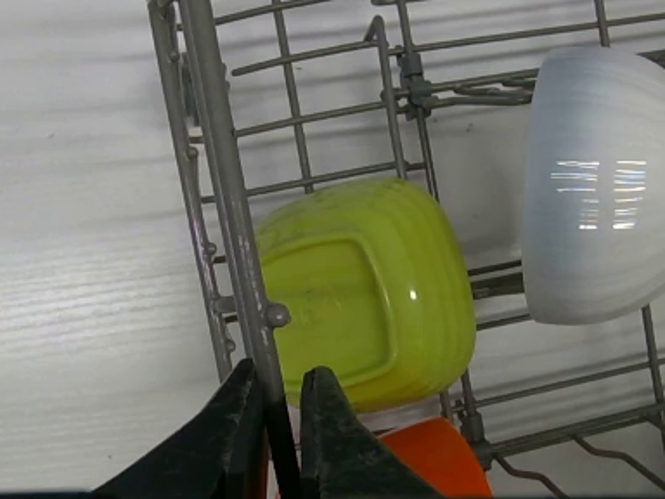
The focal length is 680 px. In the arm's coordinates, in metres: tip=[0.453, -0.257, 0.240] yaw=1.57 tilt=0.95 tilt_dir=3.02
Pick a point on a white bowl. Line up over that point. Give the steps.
White bowl: at (627, 156)
Going straight down, the gripper lands at: (242, 352)
Gap right in the image ~ 0.127 m
Gap up in the image ~ 0.070 m
Image right, in the arm's axes = (cos(yaw), sin(yaw)) = (cos(1.57), sin(1.57)) = (0.001, 1.000)
Image up, in the arm's axes = (-sin(yaw), cos(yaw)) = (-1.000, 0.001)
Move = gap right * image right + gap up * image up = 0.127 * (0.001, 1.000) + 0.070 * (-1.000, 0.001) = (-0.070, 0.127) m
New position = tip + move = (0.453, -0.257) + (-0.070, 0.127) = (0.383, -0.130) m
Length of the move = sqrt((-0.070)**2 + 0.127**2) = 0.145 m
Lined up before the move (within 0.02 m)? 0.145 >= 0.02, so no
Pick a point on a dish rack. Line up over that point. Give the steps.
Dish rack: at (395, 90)
Going straight down, the gripper lands at: (242, 352)
Gap right in the image ~ 0.078 m
Gap up in the image ~ 0.135 m
Image right, in the arm's axes = (cos(yaw), sin(yaw)) = (cos(1.57), sin(1.57)) = (0.001, 1.000)
Image up, in the arm's axes = (-sin(yaw), cos(yaw)) = (-1.000, 0.001)
Move = gap right * image right + gap up * image up = 0.078 * (0.001, 1.000) + 0.135 * (-1.000, 0.001) = (-0.135, 0.078) m
New position = tip + move = (0.453, -0.257) + (-0.135, 0.078) = (0.318, -0.179) m
Length of the move = sqrt((-0.135)**2 + 0.078**2) = 0.156 m
Lined up before the move (within 0.02 m)? 0.156 >= 0.02, so no
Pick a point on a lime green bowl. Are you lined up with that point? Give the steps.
Lime green bowl: at (361, 257)
Going straight down, the gripper lands at: (242, 352)
Gap right in the image ~ 0.040 m
Gap up in the image ~ 0.038 m
Image right, in the arm's axes = (cos(yaw), sin(yaw)) = (cos(1.57), sin(1.57)) = (0.001, 1.000)
Image up, in the arm's axes = (-sin(yaw), cos(yaw)) = (-1.000, 0.001)
Move = gap right * image right + gap up * image up = 0.040 * (0.001, 1.000) + 0.038 * (-1.000, 0.001) = (-0.038, 0.040) m
New position = tip + move = (0.453, -0.257) + (-0.038, 0.040) = (0.415, -0.217) m
Length of the move = sqrt((-0.038)**2 + 0.040**2) = 0.055 m
Lined up (within 0.02 m)? 0.055 >= 0.02, so no
